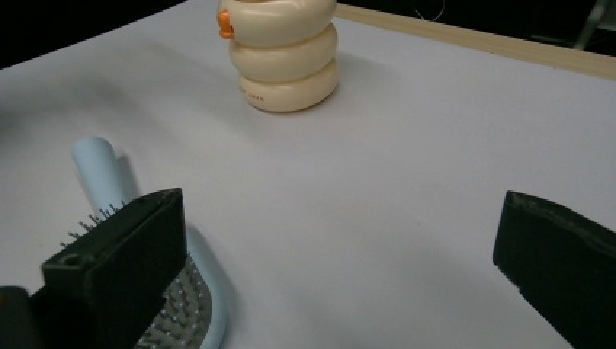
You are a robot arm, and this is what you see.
From this vantage point, how far off is the spot at pixel (102, 69) (inches)? -> 17.0in
Q: distance between the spot at pixel (388, 309) and the spot at pixel (336, 172) (inches)? -> 4.3in
quick q: the spot at pixel (443, 93) under 6in from the cam? (yes/no) -> no
distance from the spot at pixel (385, 53) to the spot at pixel (102, 69) (inches)? -> 14.9in
Under 30in from the camera, the spot at pixel (385, 53)? (yes/no) -> yes
Tell me the distance from the viewpoint to the spot at pixel (115, 47). Use inches. -> 18.8in
